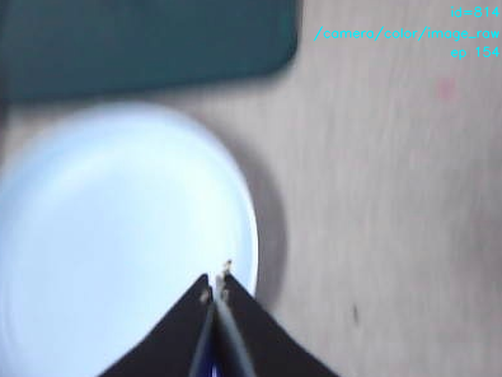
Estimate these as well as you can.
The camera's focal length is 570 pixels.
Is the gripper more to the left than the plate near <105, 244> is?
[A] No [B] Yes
A
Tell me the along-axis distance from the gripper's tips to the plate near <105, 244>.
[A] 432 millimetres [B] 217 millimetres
B
